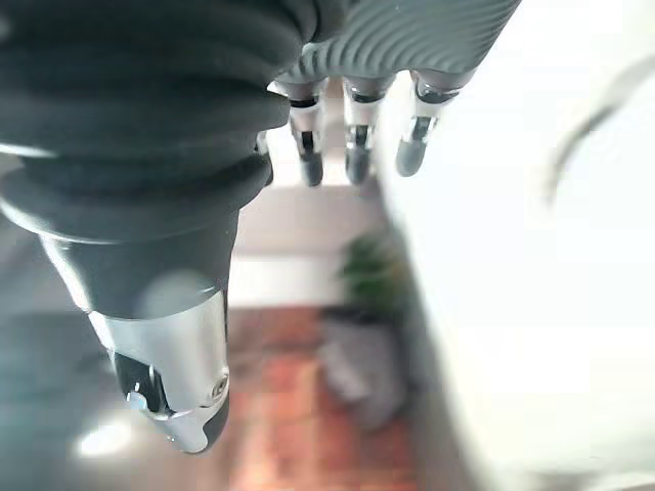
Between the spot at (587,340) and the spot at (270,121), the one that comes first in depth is the spot at (270,121).
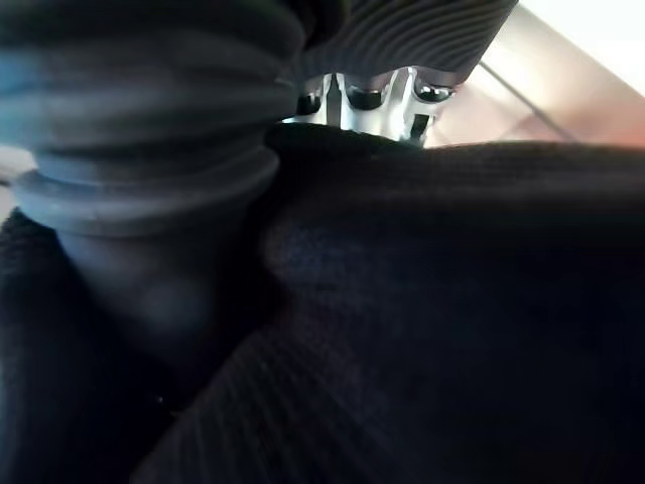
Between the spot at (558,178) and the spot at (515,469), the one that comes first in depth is the spot at (515,469).
